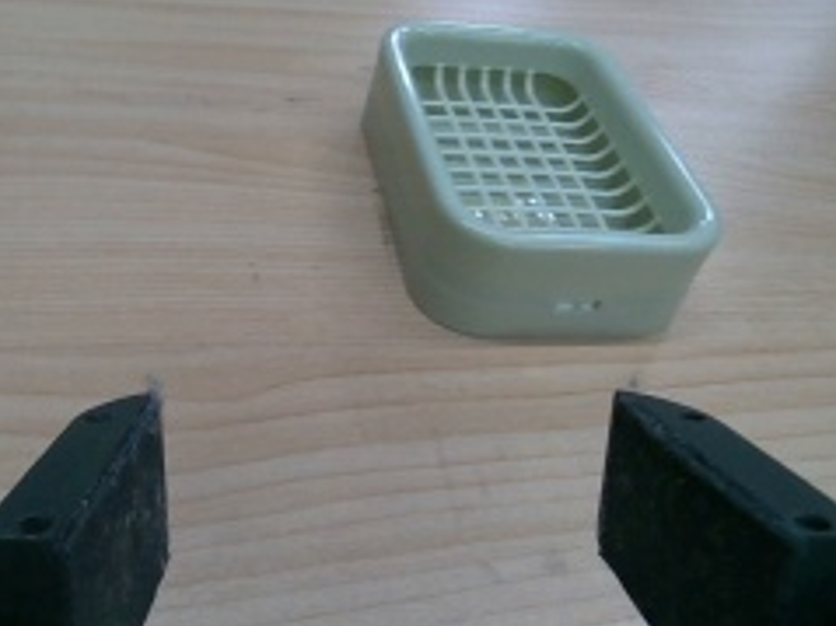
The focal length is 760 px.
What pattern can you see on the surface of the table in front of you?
The table has a light wood-grain pattern with fine, wavy streaks.
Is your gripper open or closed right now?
My gripper is open, with a wide gap between its two dark fingers.
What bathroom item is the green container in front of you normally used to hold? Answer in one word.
Soap
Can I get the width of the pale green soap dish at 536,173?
It measures about 96 mm.
